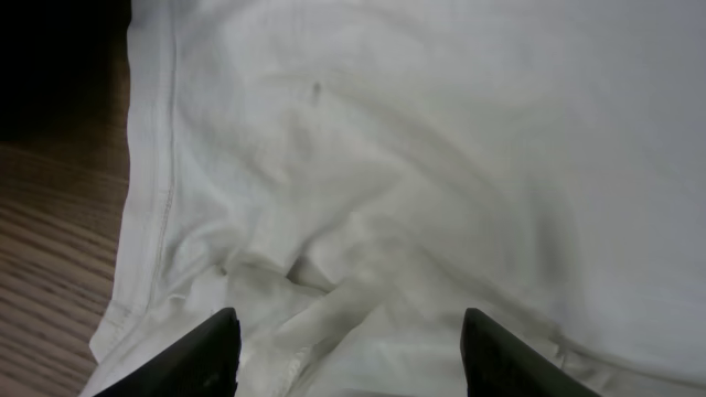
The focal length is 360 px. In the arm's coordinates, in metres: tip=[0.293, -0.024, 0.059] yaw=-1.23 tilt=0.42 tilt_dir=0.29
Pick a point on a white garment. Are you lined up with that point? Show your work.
White garment: pixel (427, 156)
Where the gripper would land: (347, 267)
Gap right in the image ≈ 0.036 m
Gap up in the image ≈ 0.051 m
Image right, in the arm's axes = (cos(yaw), sin(yaw)) = (cos(-1.23), sin(-1.23)) = (0.334, -0.942)
Image up, in the arm's axes = (-sin(yaw), cos(yaw)) = (0.942, 0.334)
Move = gap right × image right + gap up × image up = 0.036 × (0.334, -0.942) + 0.051 × (0.942, 0.334) = (0.060, -0.017) m
Goal = tip + move = (0.293, -0.024) + (0.060, -0.017) = (0.353, -0.041) m
Distance to move = √(0.060² + (-0.017)²) = 0.062 m
Lined up (within 0.02 m)? 0.062 ≥ 0.02, so no
